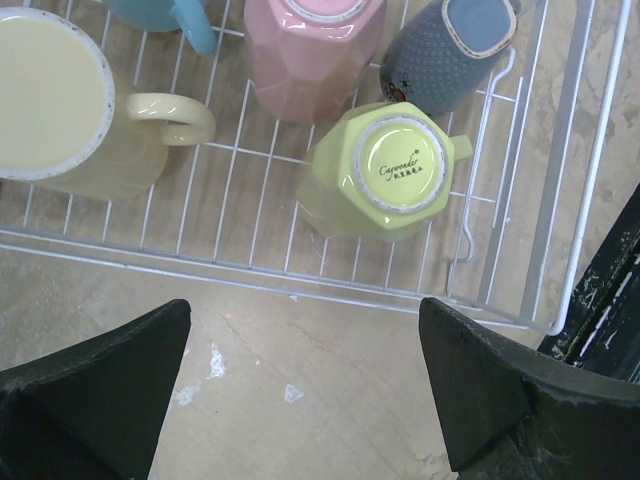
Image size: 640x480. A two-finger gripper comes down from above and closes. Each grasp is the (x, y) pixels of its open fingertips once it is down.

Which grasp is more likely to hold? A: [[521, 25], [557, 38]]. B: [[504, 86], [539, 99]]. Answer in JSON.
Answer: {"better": "B", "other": "misses"}

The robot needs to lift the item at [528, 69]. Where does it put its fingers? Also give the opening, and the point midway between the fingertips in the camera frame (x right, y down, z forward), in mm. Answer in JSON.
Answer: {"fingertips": [[507, 100], [532, 107]], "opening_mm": 26, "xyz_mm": [181, -129, 358]}

